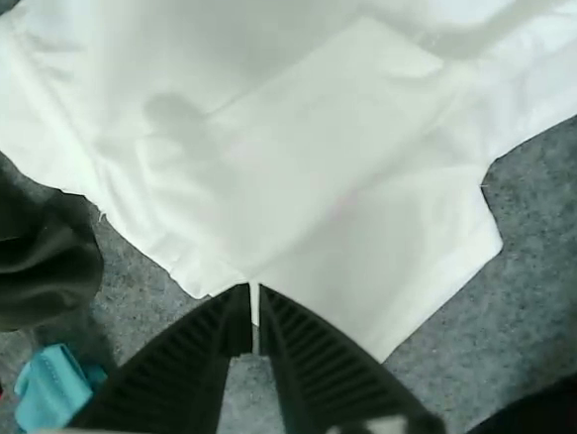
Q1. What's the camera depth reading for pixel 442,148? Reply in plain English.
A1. About 19.4 centimeters from the camera.

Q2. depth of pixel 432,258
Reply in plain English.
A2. That's 21.5 centimeters.

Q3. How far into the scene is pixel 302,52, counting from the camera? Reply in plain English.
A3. I'd say 17.5 centimeters.

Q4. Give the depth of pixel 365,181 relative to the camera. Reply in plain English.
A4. It's 19.8 centimeters away.

